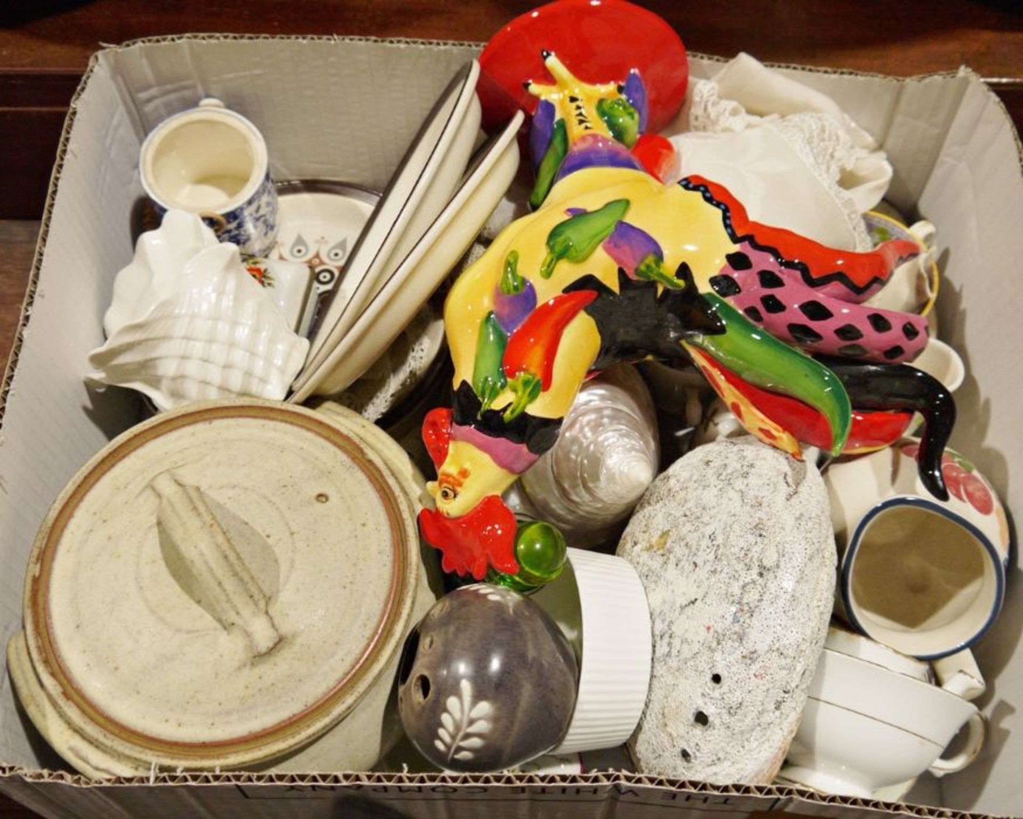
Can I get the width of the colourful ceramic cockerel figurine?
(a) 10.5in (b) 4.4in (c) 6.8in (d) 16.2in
a
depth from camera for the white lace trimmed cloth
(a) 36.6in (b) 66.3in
a
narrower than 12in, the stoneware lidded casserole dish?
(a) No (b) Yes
b
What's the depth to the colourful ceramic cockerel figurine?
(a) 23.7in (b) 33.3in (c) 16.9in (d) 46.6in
b
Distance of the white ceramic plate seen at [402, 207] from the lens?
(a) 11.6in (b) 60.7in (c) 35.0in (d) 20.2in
c
